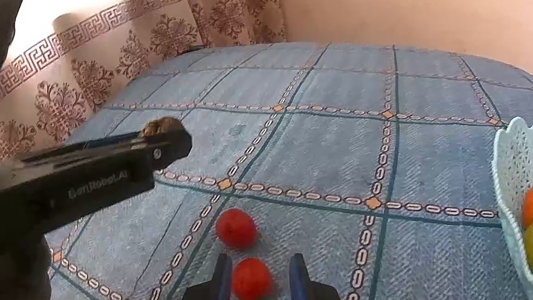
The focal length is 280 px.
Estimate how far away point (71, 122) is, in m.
0.431
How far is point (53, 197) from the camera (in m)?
0.076
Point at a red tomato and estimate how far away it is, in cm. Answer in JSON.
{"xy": [252, 277], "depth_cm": 15.9}
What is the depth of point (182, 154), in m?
0.177
